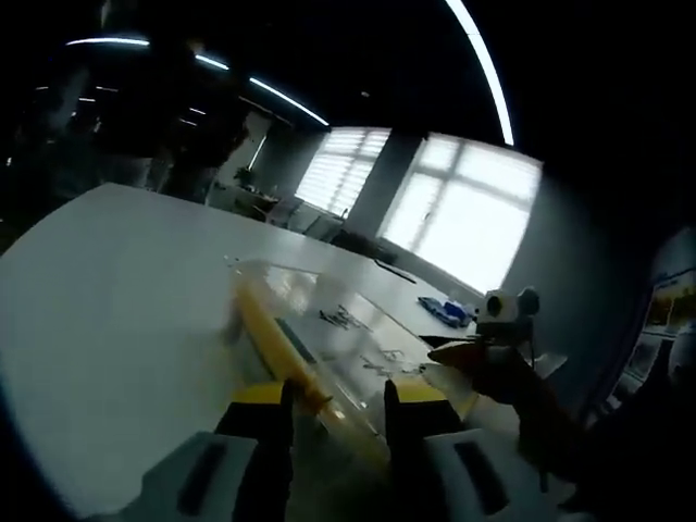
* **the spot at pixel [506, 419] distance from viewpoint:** 286 mm
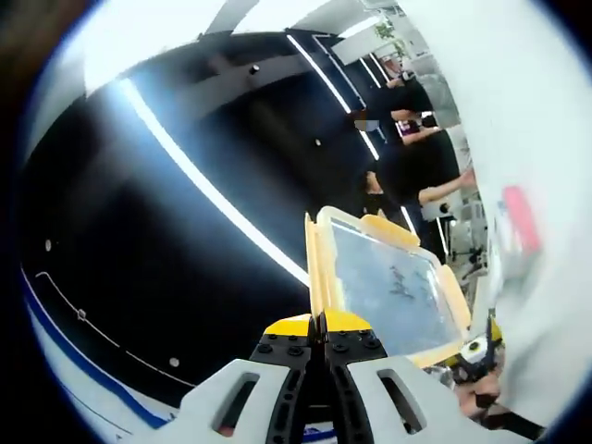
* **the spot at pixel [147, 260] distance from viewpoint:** 1327 mm
